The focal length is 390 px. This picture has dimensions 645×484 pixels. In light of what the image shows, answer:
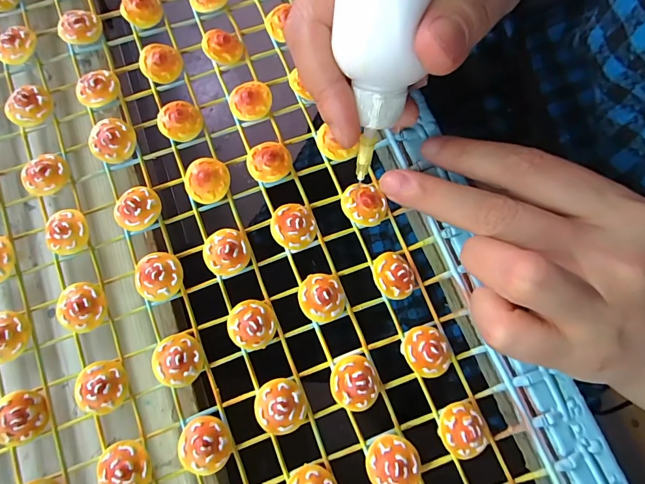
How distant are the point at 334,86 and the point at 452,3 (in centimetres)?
4.0

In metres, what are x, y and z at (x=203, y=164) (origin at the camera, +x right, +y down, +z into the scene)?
(-0.053, -0.034, 0.165)

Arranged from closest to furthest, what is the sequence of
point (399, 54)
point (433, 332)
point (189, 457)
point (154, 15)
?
point (399, 54) → point (189, 457) → point (433, 332) → point (154, 15)

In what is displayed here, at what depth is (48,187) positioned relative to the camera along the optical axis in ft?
0.510

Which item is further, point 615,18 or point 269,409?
point 615,18

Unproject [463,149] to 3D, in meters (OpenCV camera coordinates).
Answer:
(0.057, -0.038, 0.167)

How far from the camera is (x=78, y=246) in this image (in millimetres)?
153

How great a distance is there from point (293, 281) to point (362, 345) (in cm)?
3.9

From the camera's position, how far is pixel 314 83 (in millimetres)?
132

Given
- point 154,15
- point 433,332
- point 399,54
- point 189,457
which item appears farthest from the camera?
point 154,15

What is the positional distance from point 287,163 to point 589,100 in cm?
16.6

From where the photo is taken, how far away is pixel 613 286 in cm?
14.2

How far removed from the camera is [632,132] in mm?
192

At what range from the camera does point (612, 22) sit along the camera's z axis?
17.0 centimetres

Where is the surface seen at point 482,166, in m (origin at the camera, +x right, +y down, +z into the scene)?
(0.063, -0.030, 0.162)

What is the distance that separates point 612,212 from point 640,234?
1.1 cm

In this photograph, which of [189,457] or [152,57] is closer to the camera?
[189,457]

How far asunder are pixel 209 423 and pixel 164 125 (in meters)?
0.128

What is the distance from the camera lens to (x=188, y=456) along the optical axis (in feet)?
0.455

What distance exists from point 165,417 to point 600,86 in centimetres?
24.4

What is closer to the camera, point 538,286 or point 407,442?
point 538,286

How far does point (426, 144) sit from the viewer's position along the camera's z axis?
0.179 metres

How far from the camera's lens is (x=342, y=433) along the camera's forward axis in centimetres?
15.9
